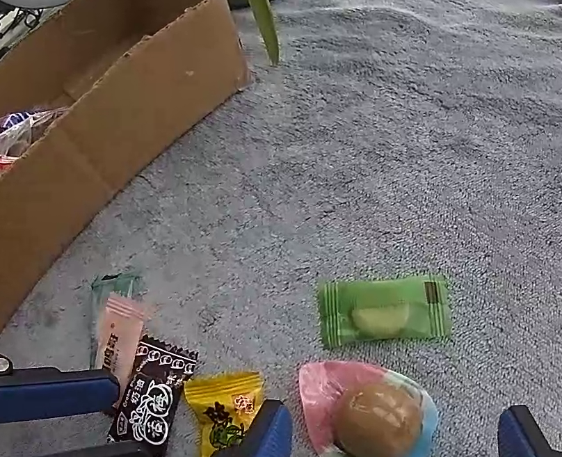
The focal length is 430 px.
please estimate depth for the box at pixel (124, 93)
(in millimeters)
184 mm

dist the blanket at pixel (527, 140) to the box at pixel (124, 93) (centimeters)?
18.8 cm

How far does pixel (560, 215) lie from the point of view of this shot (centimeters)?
15.1 cm

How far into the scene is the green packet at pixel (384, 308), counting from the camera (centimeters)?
14.6 cm

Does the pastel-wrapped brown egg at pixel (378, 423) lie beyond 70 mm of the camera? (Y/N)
Y

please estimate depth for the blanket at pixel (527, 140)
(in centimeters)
17.5 cm

